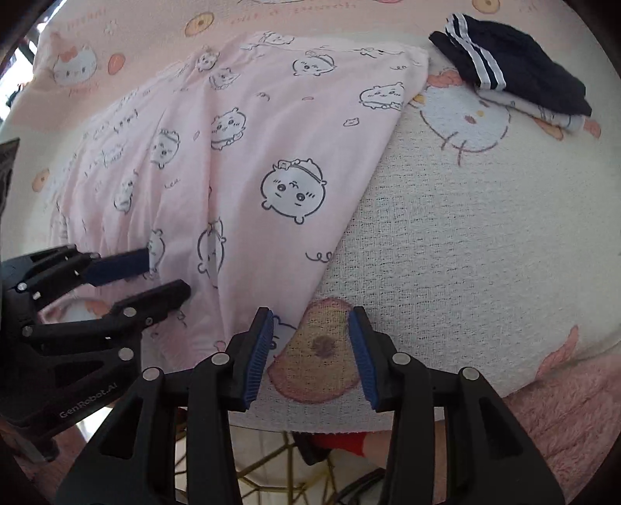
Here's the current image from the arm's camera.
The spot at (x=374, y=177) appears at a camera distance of 129 millimeters.
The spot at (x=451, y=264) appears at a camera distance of 112 millimeters.
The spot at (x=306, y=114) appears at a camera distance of 140 millimeters.
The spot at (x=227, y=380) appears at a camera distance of 71 millimeters.
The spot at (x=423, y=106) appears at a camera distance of 135 millimeters.
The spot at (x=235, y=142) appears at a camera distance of 146 millimeters.
